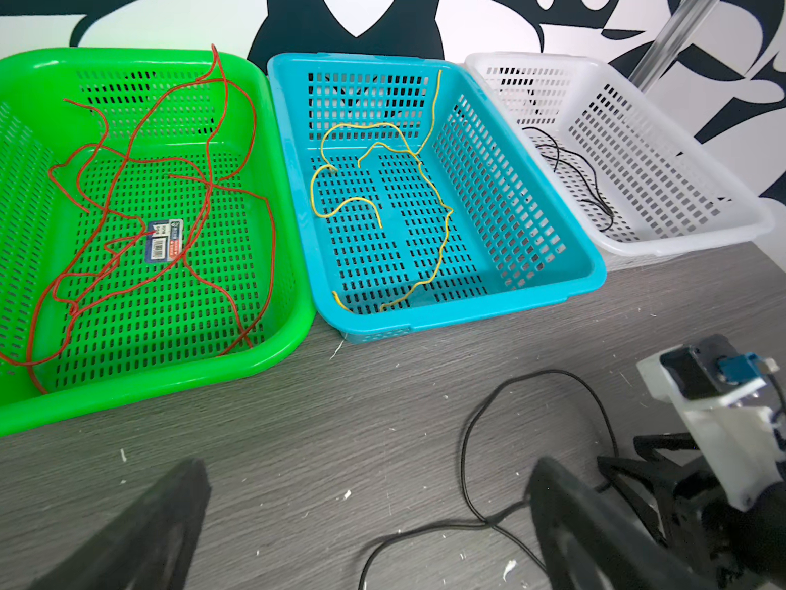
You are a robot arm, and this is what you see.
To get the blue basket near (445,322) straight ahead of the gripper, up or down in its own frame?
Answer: down
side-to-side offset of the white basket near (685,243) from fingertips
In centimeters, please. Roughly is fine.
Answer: right by 32 cm
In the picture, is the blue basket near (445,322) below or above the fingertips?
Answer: above
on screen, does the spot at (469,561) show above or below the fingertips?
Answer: below
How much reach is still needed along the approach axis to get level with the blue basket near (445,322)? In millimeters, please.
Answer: 149 mm
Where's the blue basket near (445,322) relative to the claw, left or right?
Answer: right
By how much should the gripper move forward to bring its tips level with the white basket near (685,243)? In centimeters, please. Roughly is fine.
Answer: 25 cm
